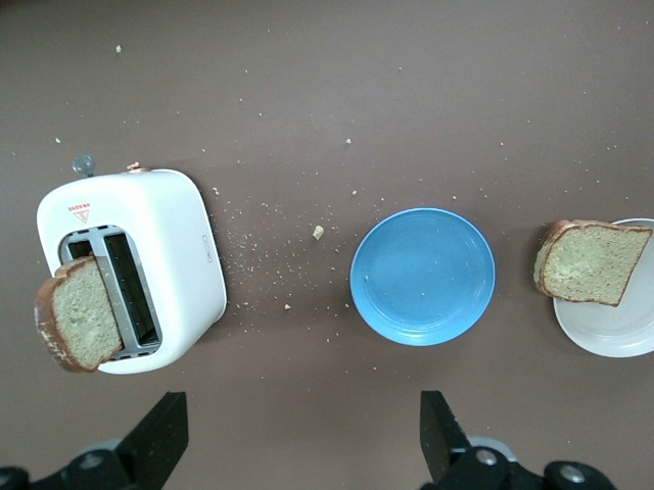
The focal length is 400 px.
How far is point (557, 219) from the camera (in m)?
0.536
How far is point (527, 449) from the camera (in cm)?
61.4
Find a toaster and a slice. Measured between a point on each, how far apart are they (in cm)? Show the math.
Toaster: at (139, 218), depth ≈ 40.8 cm
Slice: at (74, 313), depth ≈ 38.1 cm
Difference in the image plane ≈ 10.7 cm
Depth difference = 40.8 - 38.1 = 2.7 cm
Distance = √(difference in the image plane² + depth difference²) = √(10.7² + 2.7²) = 11.0 cm
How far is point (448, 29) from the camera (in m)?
0.494
